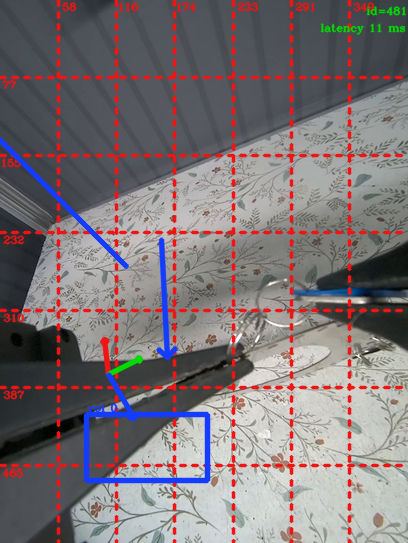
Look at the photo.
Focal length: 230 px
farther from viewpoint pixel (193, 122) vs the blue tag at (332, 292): pixel (193, 122)
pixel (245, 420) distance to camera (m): 0.273
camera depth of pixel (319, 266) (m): 0.346
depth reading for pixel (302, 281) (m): 0.344
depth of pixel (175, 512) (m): 0.246
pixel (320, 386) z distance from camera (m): 0.267
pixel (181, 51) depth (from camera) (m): 0.454
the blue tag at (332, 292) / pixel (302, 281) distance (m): 0.281
